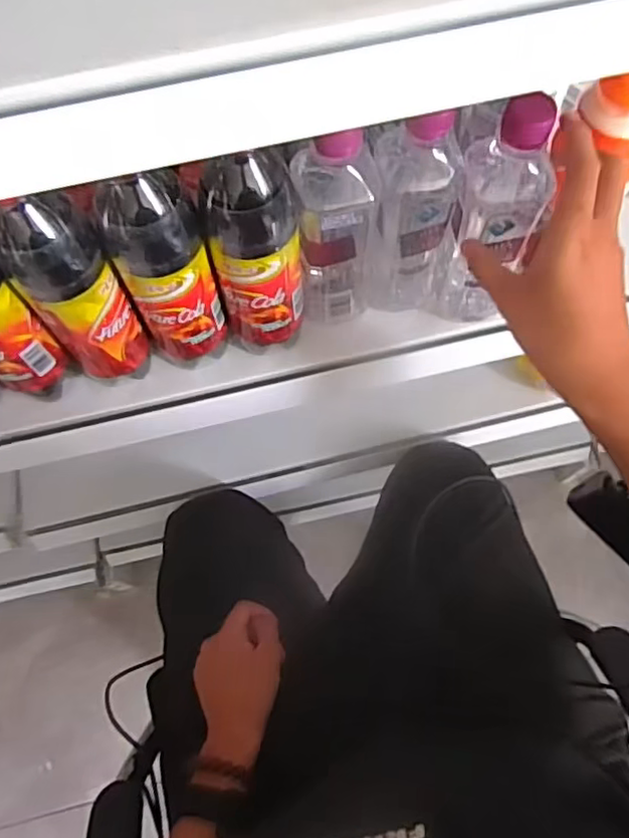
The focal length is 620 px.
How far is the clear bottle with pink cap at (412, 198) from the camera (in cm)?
45.6
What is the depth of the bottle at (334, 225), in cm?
44.9
